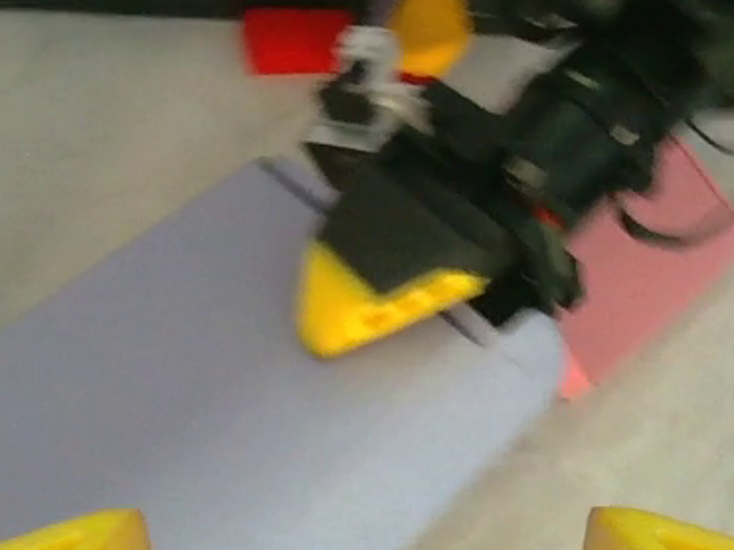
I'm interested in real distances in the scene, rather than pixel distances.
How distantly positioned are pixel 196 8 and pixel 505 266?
260 mm

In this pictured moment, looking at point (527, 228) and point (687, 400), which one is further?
point (687, 400)

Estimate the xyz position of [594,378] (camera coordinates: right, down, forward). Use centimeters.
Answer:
(12.3, 5.6, 42.1)

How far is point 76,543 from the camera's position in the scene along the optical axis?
8.1 centimetres

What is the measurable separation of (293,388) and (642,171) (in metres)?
0.15

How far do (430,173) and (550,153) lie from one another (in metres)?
0.04

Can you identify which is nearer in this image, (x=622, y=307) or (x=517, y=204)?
(x=517, y=204)

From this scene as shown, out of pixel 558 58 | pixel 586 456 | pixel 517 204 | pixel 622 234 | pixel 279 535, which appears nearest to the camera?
pixel 279 535

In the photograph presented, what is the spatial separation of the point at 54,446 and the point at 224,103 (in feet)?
0.75

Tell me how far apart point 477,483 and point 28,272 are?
9.38 inches

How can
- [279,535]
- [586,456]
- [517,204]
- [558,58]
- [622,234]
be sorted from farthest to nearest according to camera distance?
1. [622,234]
2. [586,456]
3. [558,58]
4. [517,204]
5. [279,535]

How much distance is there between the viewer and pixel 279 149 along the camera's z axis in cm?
42.5

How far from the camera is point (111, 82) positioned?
0.40 m

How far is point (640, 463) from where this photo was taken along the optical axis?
446mm

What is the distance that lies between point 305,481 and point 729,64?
0.19 metres

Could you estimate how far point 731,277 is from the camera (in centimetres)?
54.9

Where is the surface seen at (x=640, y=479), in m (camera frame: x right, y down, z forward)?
(0.155, 0.116, 0.442)

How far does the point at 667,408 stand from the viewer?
472 millimetres

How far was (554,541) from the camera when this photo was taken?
40.2cm

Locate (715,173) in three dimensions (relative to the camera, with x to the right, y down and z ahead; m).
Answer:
(0.266, -0.078, 0.591)

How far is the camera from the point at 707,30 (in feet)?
0.84

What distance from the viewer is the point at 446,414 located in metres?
0.26
